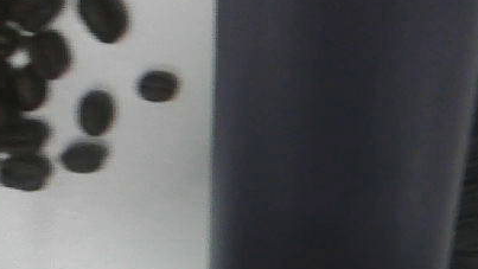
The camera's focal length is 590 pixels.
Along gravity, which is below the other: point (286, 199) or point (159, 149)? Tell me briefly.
Of point (286, 199) and point (159, 149), point (159, 149) is lower.

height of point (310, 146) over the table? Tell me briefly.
Point (310, 146) is 74 mm above the table.

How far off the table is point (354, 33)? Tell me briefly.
Measured up from the table, point (354, 33) is at 73 mm.

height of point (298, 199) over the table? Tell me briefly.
Measured up from the table, point (298, 199) is at 74 mm.

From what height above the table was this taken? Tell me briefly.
The lens's height over the table is 136 mm.

